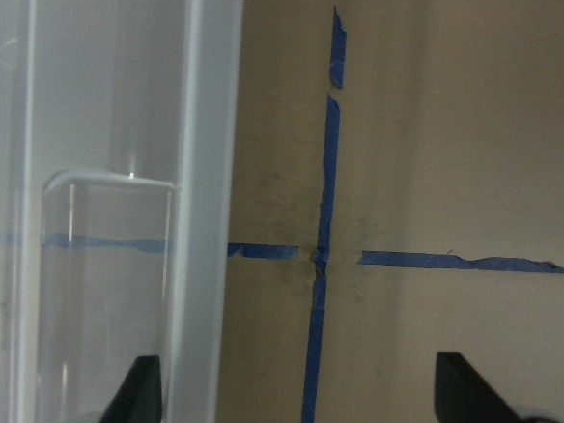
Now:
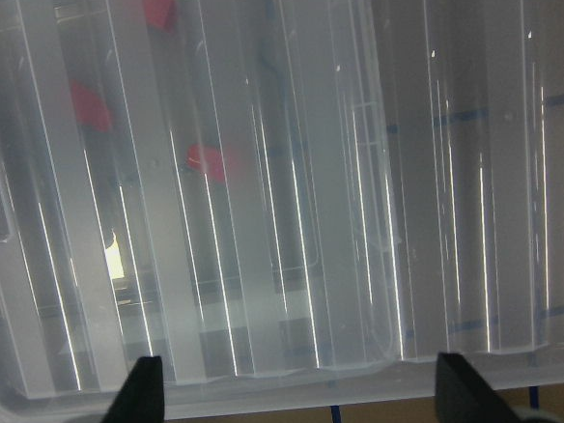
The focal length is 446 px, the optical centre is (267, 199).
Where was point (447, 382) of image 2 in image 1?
on the gripper
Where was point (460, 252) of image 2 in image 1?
out of view
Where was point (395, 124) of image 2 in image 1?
[147, 238]
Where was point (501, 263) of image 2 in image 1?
out of view
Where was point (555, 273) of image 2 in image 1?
out of view
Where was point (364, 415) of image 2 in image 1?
out of view
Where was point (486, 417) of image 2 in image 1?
on the gripper
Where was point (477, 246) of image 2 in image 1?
out of view
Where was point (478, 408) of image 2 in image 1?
on the gripper
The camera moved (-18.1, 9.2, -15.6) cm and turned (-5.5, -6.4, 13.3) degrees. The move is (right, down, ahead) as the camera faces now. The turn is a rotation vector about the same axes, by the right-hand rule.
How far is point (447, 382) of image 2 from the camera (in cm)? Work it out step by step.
Same point in image 1: it moves with the camera, so can't triangulate
Depth ≈ 13.6 cm
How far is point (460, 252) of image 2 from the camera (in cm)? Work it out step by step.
Same point in image 1: out of view, so can't triangulate
Depth ≈ 50.1 cm
